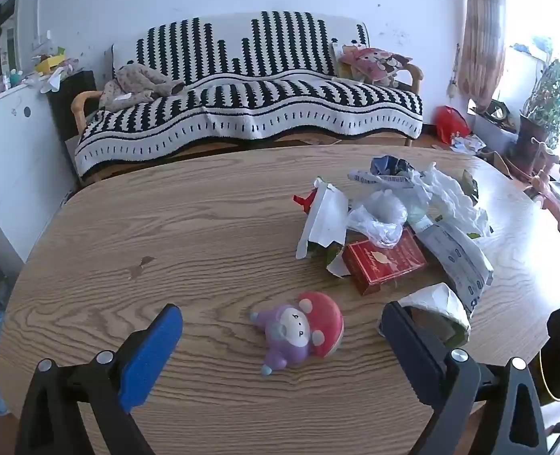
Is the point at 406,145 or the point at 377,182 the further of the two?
the point at 406,145

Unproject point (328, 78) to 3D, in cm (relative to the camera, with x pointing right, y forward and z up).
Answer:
(28.7, 126.6, 89.4)

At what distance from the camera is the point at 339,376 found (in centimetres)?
18.7

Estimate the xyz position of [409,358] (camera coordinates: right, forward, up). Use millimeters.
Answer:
(50, 76, -50)

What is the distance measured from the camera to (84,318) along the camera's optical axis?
0.720 feet

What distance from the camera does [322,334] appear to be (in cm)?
18.5

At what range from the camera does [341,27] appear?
3.809ft

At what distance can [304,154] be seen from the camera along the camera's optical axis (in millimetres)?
500

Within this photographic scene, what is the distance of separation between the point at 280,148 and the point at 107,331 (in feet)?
1.540

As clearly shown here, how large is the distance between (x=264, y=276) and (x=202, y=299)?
0.075 m

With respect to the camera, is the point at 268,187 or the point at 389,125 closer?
the point at 268,187

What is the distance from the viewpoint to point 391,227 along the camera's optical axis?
0.789ft

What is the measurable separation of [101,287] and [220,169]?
1.007 feet

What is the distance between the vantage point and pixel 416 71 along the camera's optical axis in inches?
37.53

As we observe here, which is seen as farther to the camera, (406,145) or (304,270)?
(406,145)

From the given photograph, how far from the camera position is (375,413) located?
156mm

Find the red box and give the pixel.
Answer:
(383, 262)

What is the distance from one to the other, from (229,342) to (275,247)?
132 millimetres
